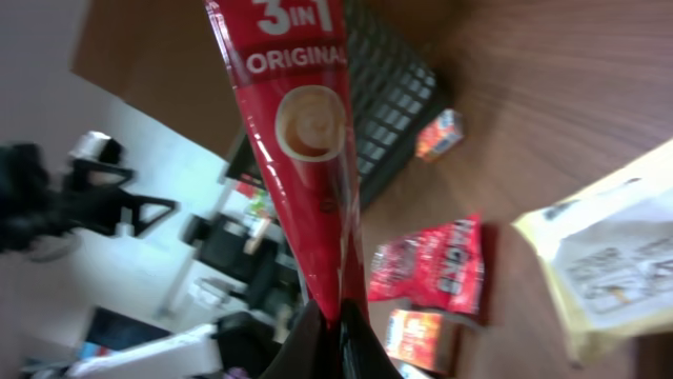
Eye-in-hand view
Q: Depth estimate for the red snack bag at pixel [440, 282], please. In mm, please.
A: 351 mm
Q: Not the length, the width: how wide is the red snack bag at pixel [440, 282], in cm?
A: 8.7 cm
